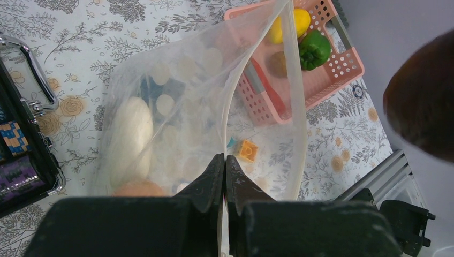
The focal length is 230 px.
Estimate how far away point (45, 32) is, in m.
0.33
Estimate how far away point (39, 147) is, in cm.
26.8
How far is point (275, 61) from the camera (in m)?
0.50
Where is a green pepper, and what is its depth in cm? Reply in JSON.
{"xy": [314, 47], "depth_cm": 48.0}
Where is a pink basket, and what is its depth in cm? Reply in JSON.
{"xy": [325, 80], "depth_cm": 56.6}
